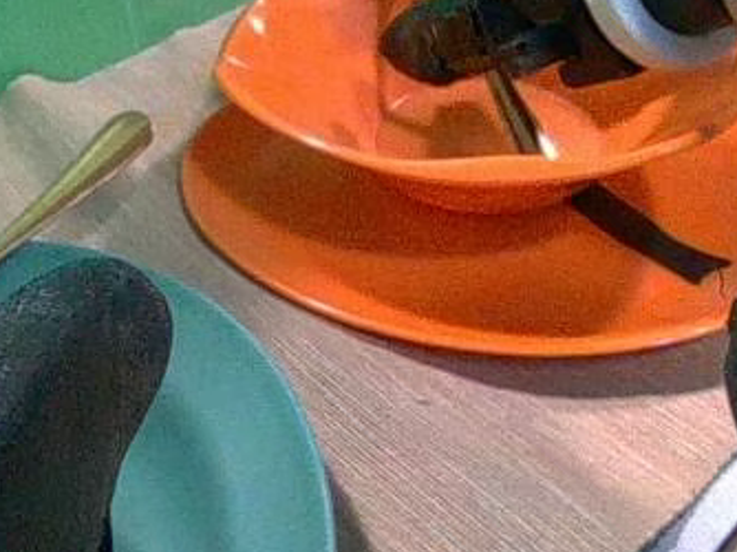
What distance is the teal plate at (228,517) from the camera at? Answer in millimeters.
Somewhere near 206 mm.

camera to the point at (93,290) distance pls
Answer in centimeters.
Roughly 8.7 cm.

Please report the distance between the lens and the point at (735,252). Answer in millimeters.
It's about 276 mm away.

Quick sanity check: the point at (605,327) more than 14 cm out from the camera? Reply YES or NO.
YES

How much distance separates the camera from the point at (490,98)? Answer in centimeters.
Around 34.6 cm.

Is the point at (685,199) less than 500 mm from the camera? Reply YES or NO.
YES

